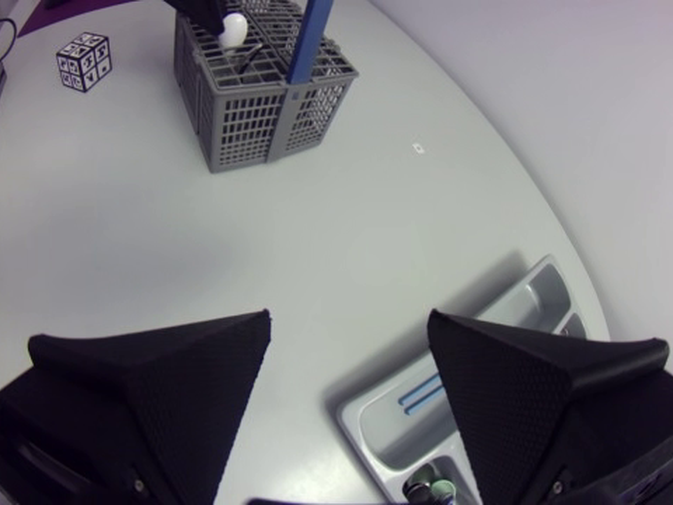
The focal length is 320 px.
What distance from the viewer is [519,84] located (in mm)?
497

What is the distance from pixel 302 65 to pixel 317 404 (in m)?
0.291

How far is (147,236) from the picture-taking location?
0.270 m

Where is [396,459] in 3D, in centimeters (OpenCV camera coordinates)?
(5.2, 19.3, 24.7)

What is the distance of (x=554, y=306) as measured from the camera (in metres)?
0.379

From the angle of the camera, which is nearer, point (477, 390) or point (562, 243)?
point (477, 390)

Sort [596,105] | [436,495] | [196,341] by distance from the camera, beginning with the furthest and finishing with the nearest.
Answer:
[596,105] → [436,495] → [196,341]

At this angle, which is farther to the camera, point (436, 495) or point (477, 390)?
point (436, 495)

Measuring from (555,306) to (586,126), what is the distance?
34.4 centimetres

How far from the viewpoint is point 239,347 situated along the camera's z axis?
0.088 meters

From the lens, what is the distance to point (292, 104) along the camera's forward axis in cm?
26.3

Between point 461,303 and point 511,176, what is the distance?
31.1 centimetres

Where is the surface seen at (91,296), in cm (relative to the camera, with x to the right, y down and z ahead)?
(-22.6, 4.4, 22.9)

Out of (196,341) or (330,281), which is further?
(330,281)

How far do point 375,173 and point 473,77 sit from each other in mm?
413

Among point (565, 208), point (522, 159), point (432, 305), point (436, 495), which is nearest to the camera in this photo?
point (436, 495)

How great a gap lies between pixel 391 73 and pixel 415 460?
23.42 inches

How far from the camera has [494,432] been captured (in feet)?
0.203

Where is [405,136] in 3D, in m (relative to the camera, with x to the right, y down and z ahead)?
(0.104, -0.175, 0.452)

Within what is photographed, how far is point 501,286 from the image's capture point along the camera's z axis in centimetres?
39.7

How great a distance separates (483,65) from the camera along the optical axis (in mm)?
541

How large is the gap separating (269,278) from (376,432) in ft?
0.592

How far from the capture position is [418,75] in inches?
21.85
